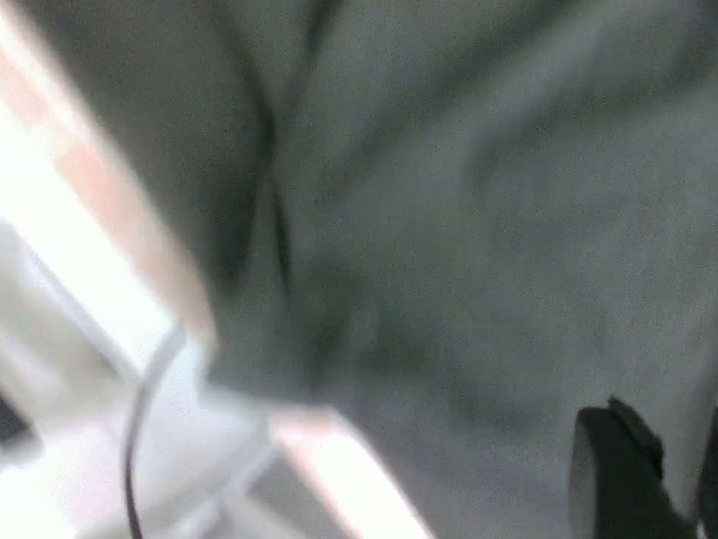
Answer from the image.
From the look of it, pixel (x=128, y=484) is 11.2 inches from the camera.
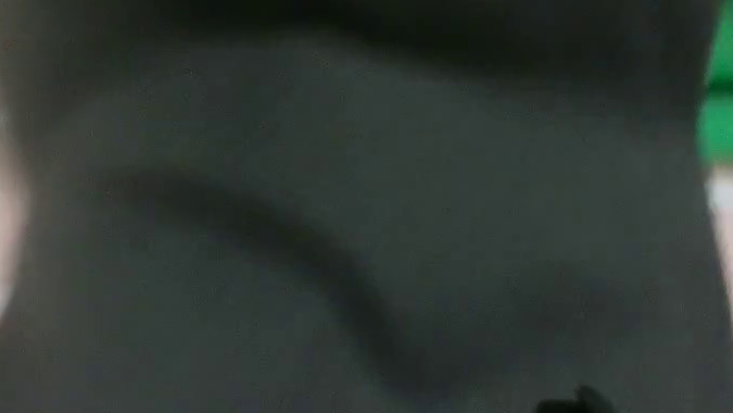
From the look of it, pixel (x=190, y=128) is 9.0 inches from the camera.
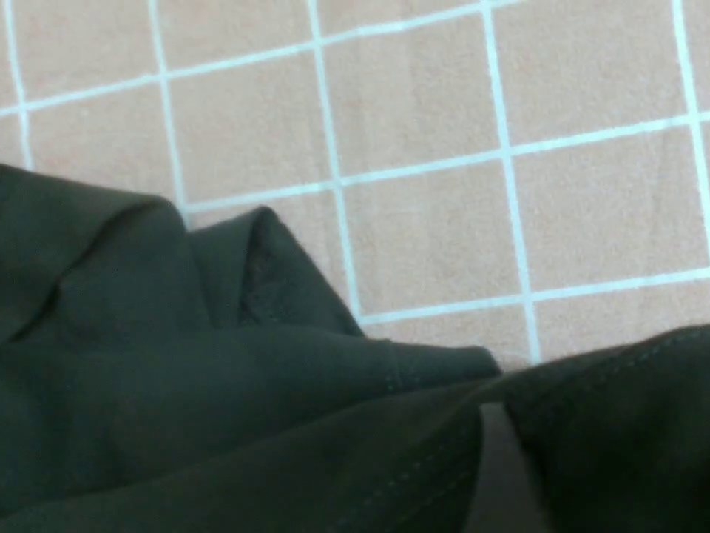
From the look of it, pixel (x=218, y=25) is 8.2 inches from the camera.
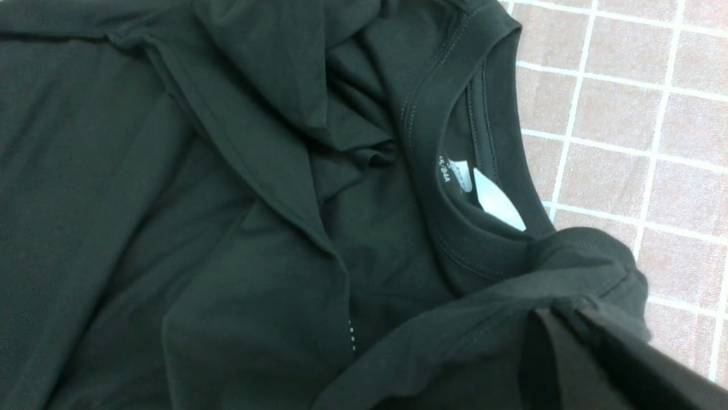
From the look of it, pixel (x=347, y=113) is 11.7 inches from the camera.
